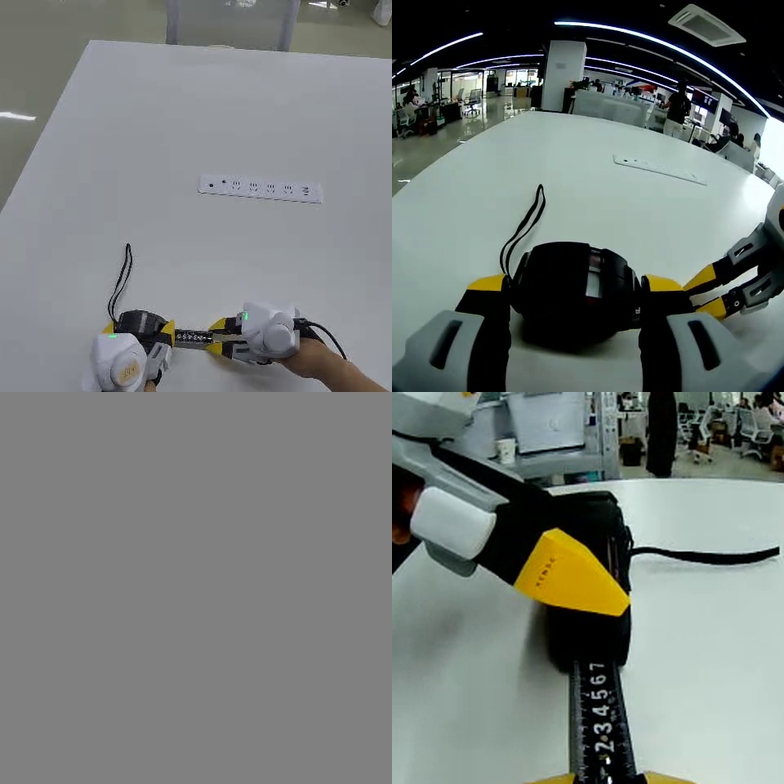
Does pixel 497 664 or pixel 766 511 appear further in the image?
pixel 766 511

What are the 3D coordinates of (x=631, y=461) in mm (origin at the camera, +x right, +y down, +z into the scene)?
(522, -1626, 3850)

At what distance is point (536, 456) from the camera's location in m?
1.078

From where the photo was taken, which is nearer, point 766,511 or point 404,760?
point 404,760

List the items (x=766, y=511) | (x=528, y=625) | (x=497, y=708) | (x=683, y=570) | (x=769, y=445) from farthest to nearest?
1. (x=769, y=445)
2. (x=766, y=511)
3. (x=683, y=570)
4. (x=528, y=625)
5. (x=497, y=708)

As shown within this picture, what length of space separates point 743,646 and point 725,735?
0.221ft

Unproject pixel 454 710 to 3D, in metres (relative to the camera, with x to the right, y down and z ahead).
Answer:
(-0.077, 0.067, 0.163)

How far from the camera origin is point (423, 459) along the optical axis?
0.123 m

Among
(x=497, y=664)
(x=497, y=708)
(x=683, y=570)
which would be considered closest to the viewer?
(x=497, y=708)

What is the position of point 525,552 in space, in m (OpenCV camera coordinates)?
(-0.026, -0.015, 0.130)

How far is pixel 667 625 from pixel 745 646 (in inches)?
2.08

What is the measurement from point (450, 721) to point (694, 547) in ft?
0.831

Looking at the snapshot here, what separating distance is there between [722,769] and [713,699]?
1.61 inches

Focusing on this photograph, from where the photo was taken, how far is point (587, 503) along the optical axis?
162mm

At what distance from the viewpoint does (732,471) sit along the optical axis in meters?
3.468

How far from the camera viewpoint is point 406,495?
0.121 m

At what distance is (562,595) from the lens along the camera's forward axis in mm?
138

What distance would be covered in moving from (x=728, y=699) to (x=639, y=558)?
0.163 meters

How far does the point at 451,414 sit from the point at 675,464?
410.3 centimetres

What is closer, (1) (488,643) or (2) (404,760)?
(2) (404,760)

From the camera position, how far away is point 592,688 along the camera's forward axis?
150 millimetres

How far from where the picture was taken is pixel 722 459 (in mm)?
4028

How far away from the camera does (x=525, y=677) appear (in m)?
0.181
